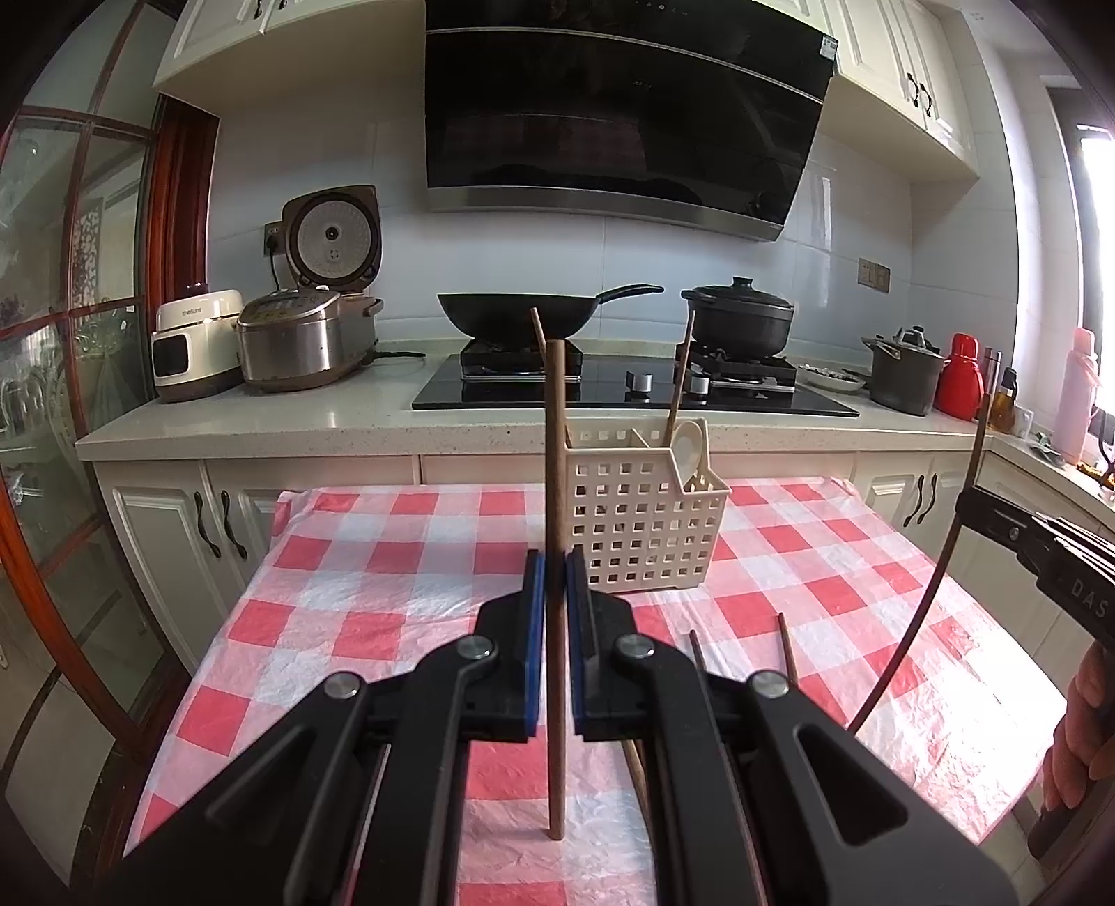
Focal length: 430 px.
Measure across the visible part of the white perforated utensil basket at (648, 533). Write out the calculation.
Actual size ≈ 16.2 cm
Edges: (647, 419), (648, 589)
Size in pixels = √((648 − 647)² + (589 − 419)²) = 170 px
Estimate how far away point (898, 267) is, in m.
1.099
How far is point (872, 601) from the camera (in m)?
0.353
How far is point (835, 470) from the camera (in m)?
0.658
